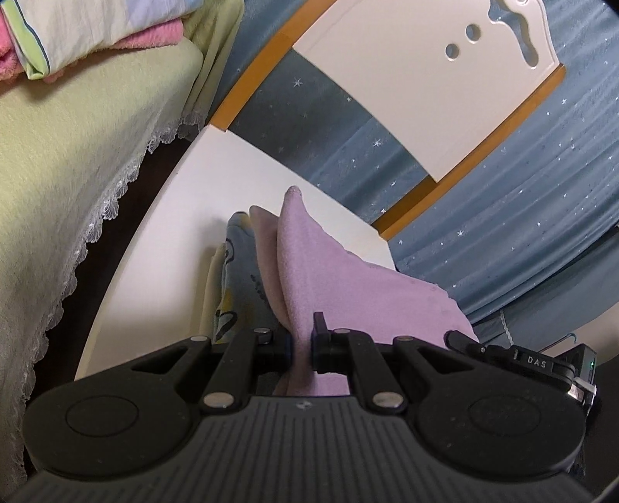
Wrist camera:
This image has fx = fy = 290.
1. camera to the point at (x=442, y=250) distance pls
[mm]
about 1300 mm
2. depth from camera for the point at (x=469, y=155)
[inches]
about 16.1 in
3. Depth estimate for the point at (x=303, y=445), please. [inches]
about 1.8 in
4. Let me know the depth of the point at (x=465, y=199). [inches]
about 38.3 in
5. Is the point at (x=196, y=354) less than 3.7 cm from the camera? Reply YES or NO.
NO
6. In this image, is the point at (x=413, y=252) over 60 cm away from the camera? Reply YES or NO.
YES
